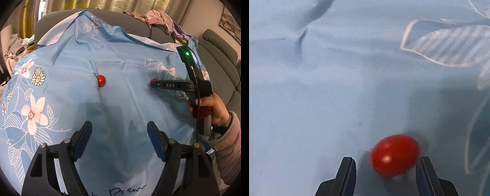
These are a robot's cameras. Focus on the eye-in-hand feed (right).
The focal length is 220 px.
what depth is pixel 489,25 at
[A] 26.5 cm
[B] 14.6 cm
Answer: B
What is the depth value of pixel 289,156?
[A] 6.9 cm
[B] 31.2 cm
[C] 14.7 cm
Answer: C
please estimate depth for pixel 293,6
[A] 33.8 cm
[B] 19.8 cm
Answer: B
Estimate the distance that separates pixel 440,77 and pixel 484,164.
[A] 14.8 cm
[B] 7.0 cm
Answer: B
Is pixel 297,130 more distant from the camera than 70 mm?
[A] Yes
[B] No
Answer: A
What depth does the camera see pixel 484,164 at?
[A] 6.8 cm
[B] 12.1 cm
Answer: B
